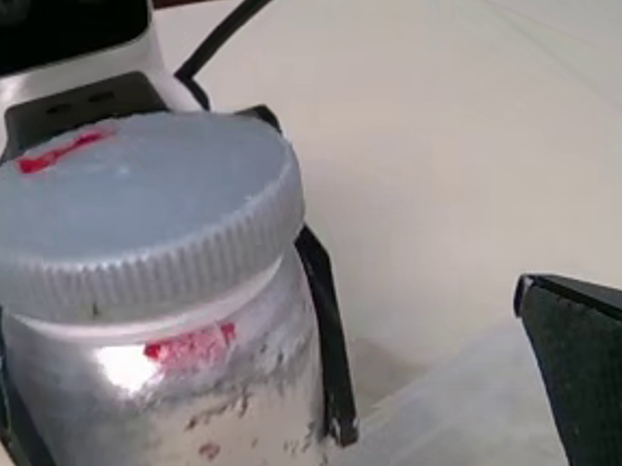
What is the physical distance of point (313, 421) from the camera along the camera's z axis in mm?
127

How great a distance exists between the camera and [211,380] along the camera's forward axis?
0.108m

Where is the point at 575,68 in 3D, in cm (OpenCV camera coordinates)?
(17.7, -11.2, 61.4)

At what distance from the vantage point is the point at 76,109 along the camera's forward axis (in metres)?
0.190

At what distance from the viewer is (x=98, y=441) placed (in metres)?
0.110

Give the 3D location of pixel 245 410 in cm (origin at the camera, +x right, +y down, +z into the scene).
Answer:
(-0.9, 2.3, 11.3)

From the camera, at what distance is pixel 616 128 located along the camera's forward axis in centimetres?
54.8

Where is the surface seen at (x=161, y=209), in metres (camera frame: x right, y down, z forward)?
(-0.019, -0.003, 0.109)

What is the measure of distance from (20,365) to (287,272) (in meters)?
0.039

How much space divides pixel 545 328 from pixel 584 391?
0.036 ft

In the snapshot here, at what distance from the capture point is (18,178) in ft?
0.410

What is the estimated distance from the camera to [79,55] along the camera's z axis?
0.189 metres

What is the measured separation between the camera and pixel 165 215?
0.107 m

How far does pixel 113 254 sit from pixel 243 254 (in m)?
0.016

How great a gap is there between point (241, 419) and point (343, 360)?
0.117 feet

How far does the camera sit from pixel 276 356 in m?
0.114
